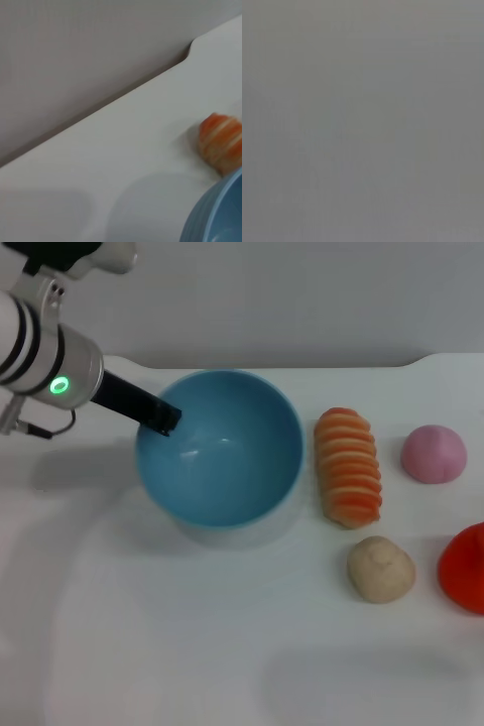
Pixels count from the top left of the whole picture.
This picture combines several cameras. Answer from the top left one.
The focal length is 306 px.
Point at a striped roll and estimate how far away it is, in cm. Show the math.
Location: (231, 142)
Endpoints: (214, 168), (241, 123)
Span in pixels = √((241 - 214)² + (168 - 123)²) = 52 px
Actual span ≈ 5.6 cm
Distance from the camera = focal length × actual span / span in pixels = 306 × 5.6 / 52 = 33.0 cm
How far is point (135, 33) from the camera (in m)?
0.36
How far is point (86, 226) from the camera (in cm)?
28.6
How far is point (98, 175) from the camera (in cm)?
31.8
